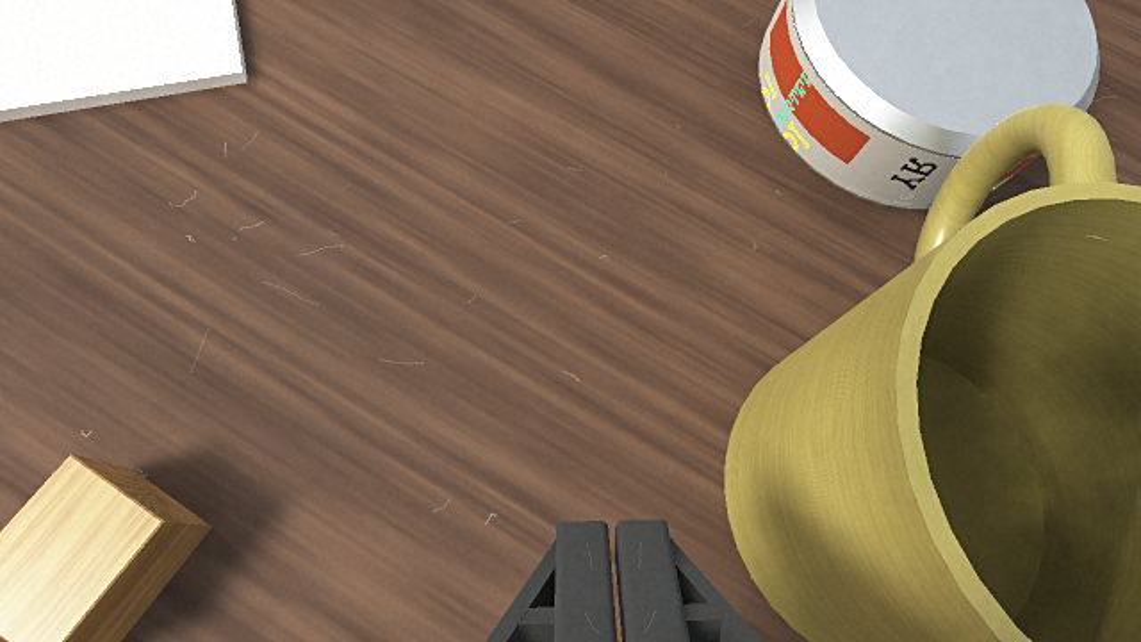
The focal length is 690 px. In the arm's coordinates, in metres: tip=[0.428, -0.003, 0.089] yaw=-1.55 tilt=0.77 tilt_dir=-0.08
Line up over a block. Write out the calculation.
Block: pixel (90, 553)
Spot straight below the gripper: (567, 551)
Error right in the picture ≈ -0.094 m
Error up in the picture ≈ 0.001 m
Picture right, in the arm's axes = (cos(yaw), sin(yaw)) = (cos(-1.55), sin(-1.55)) = (0.021, -1.000)
Picture up, in the arm's axes = (-sin(yaw), cos(yaw)) = (1.000, 0.021)
Move = error right × picture right + error up × picture up = -0.094 × (0.021, -1.000) + 0.001 × (1.000, 0.021) = (-0.001, 0.094) m
New position = tip + move = (0.428, -0.003) + (-0.001, 0.094) = (0.427, 0.091) m
Distance to move = √((-0.001)² + 0.094²) = 0.094 m
Lined up before the move (within 0.02 m)? 0.094 ≥ 0.02, so no
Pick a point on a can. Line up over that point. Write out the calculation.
Can: pixel (917, 82)
Spot straight below the gripper: (567, 551)
Error right in the picture ≈ 0.087 m
Error up in the picture ≈ 0.108 m
Picture right, in the arm's axes = (cos(yaw), sin(yaw)) = (cos(-1.55), sin(-1.55)) = (0.021, -1.000)
Picture up, in the arm's axes = (-sin(yaw), cos(yaw)) = (1.000, 0.021)
Move = error right × picture right + error up × picture up = 0.087 × (0.021, -1.000) + 0.108 × (1.000, 0.021) = (0.110, -0.085) m
New position = tip + move = (0.428, -0.003) + (0.110, -0.085) = (0.538, -0.088) m
Distance to move = √(0.110² + (-0.085)²) = 0.139 m
Lined up before the move (within 0.02 m)? 0.139 ≥ 0.02, so no
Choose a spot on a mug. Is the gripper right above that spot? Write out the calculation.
Mug: pixel (986, 418)
Spot straight below the gripper: (567, 551)
Error right in the picture ≈ 0.109 m
Error up in the picture ≈ 0.030 m
Picture right, in the arm's axes = (cos(yaw), sin(yaw)) = (cos(-1.55), sin(-1.55)) = (0.021, -1.000)
Picture up, in the arm's axes = (-sin(yaw), cos(yaw)) = (1.000, 0.021)
Move = error right × picture right + error up × picture up = 0.109 × (0.021, -1.000) + 0.030 × (1.000, 0.021) = (0.032, -0.108) m
New position = tip + move = (0.428, -0.003) + (0.032, -0.108) = (0.460, -0.111) m
Distance to move = √(0.032² + (-0.108)²) = 0.113 m
Lined up (within 0.02 m)? 0.113 ≥ 0.02, so no
